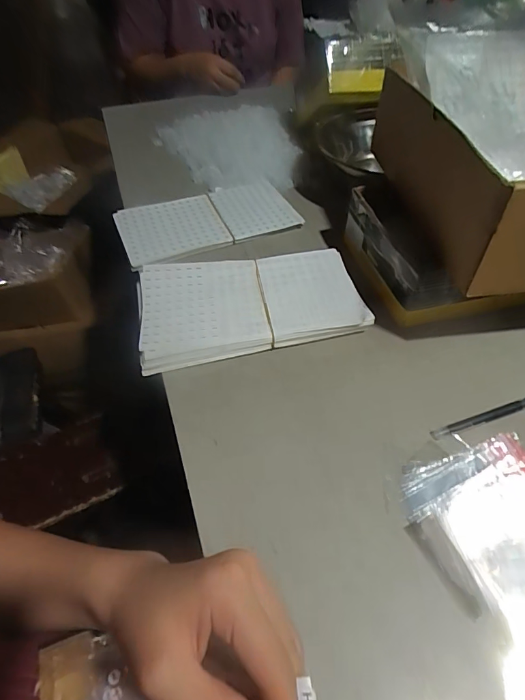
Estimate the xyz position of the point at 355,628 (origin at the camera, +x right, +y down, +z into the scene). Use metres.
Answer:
(0.063, 0.187, 0.275)

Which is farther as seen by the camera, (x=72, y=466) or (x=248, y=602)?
(x=72, y=466)

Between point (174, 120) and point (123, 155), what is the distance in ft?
0.465

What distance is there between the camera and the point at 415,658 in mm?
259

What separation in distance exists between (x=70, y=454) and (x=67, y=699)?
39.2cm

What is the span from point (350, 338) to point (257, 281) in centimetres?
12.5

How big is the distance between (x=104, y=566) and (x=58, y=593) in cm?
3.8

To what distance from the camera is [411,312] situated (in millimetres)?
426

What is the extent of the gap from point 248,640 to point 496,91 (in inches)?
23.24

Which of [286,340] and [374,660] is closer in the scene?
[374,660]

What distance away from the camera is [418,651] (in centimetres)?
26.1

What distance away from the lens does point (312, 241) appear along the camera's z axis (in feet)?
1.848

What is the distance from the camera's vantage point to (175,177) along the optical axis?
83.5 cm

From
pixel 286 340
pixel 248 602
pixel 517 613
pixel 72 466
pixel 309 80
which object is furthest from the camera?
pixel 309 80

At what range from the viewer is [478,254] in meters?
0.333

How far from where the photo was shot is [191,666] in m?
0.200

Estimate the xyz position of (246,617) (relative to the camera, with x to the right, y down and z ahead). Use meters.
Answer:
(-0.008, 0.136, 0.207)

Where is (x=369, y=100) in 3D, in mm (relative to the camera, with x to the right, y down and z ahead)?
(178, -415, 680)

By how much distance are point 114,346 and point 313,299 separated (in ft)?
3.028

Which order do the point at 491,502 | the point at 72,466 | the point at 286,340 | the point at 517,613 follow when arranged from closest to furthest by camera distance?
the point at 517,613 → the point at 491,502 → the point at 286,340 → the point at 72,466

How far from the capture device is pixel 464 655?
0.834ft

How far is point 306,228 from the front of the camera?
574mm

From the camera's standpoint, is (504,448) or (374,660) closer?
(374,660)
